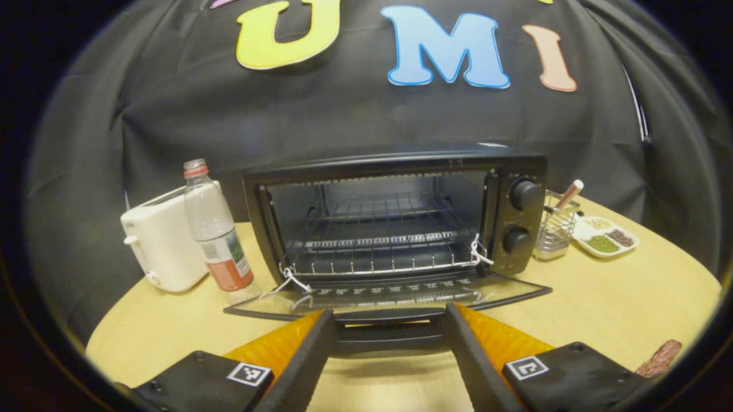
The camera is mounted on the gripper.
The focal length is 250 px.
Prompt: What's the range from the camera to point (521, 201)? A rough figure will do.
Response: Maybe 9 inches.

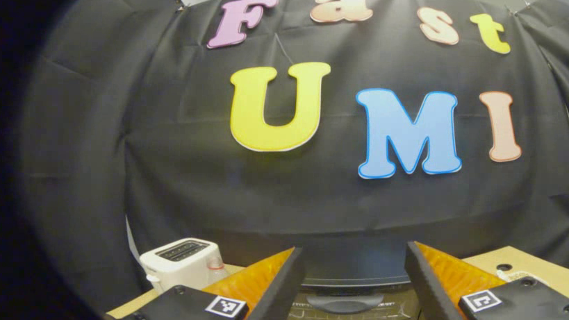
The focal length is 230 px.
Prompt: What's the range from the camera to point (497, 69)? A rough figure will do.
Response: Maybe 21 inches.

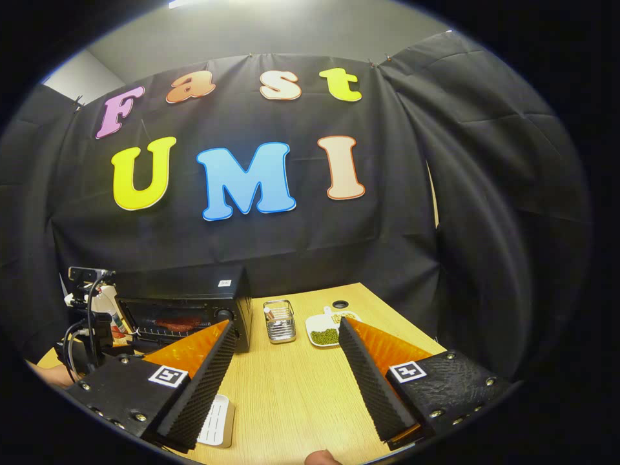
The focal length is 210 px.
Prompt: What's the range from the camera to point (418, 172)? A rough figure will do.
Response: Maybe 30 inches.

